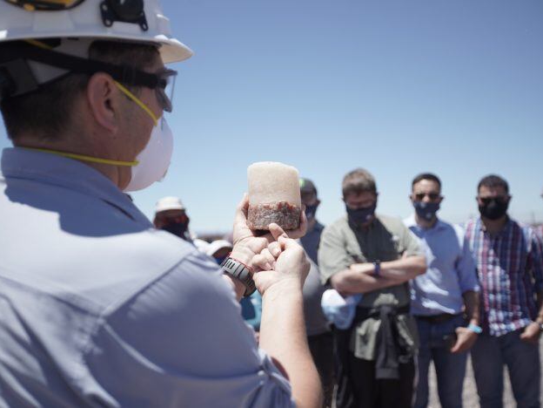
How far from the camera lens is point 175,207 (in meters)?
6.27

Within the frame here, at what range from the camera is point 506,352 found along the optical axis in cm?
488

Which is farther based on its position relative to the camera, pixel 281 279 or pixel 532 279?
pixel 532 279

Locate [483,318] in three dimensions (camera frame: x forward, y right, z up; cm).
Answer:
(496, 260, -140)

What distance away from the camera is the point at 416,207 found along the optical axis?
17.2 ft

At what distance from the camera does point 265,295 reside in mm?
1535

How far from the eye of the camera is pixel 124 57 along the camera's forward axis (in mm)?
1337

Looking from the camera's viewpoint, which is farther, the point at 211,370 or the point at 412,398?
the point at 412,398

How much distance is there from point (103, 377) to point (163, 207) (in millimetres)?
5535

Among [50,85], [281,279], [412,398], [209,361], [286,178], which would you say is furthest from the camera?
[412,398]

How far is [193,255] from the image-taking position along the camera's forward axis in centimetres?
103

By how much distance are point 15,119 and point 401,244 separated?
416cm

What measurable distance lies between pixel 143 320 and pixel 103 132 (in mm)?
626

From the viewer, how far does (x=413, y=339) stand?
14.0 feet

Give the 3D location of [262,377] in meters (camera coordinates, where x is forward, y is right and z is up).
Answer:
(1.06, -0.02, -0.45)

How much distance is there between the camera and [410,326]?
4.31 meters

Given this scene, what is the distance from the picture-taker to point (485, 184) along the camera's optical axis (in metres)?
5.39

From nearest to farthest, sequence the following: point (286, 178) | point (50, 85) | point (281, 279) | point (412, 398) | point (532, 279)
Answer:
point (50, 85)
point (281, 279)
point (286, 178)
point (412, 398)
point (532, 279)

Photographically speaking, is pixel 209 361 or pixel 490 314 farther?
pixel 490 314

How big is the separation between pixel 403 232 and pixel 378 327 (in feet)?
3.81

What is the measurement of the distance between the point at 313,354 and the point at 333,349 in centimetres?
50

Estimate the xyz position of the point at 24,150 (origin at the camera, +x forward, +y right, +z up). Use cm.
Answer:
(114, -69, 15)

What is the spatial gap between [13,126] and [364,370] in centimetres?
412
